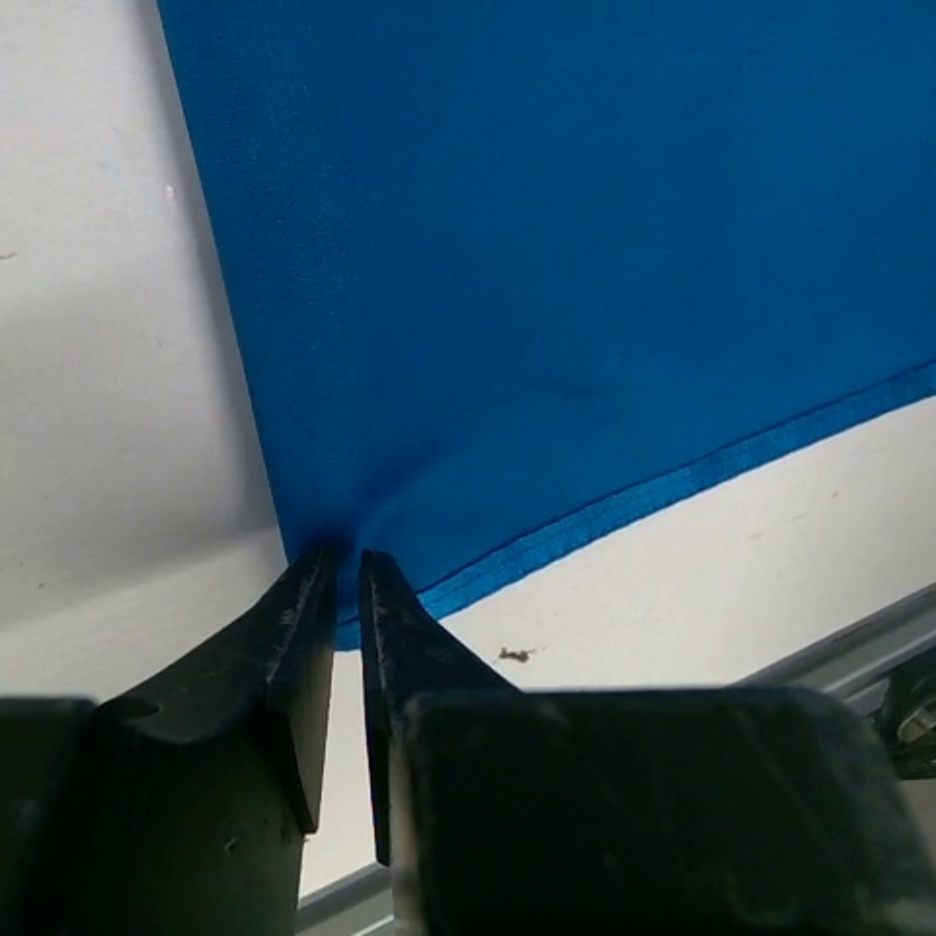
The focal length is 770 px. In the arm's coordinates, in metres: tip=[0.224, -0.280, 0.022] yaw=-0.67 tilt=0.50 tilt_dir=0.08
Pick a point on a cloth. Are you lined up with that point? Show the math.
Cloth: at (568, 262)
Spot straight below the gripper: (322, 522)
Gap right in the image ≈ 0.055 m
Gap up in the image ≈ 0.048 m
Image right, in the arm's axes = (cos(yaw), sin(yaw)) = (cos(-0.67), sin(-0.67)) = (0.784, -0.621)
Image up, in the arm's axes = (-sin(yaw), cos(yaw)) = (0.621, 0.784)
Move = gap right × image right + gap up × image up = 0.055 × (0.784, -0.621) + 0.048 × (0.621, 0.784) = (0.073, 0.003) m
New position = tip + move = (0.224, -0.280) + (0.073, 0.003) = (0.297, -0.277) m
Distance to move = √(0.073² + 0.003²) = 0.073 m
Lined up (within 0.02 m)? 0.073 ≥ 0.02, so no
